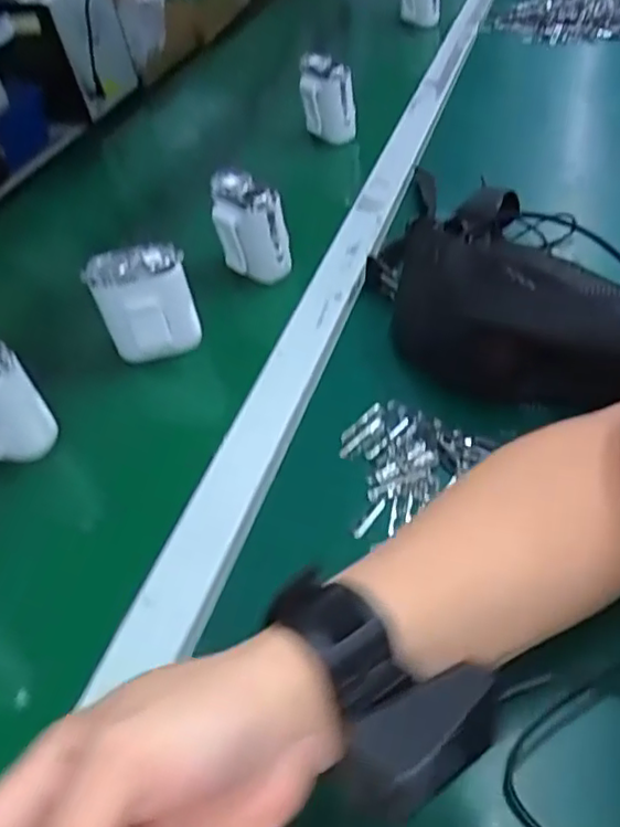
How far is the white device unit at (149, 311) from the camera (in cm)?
53.5
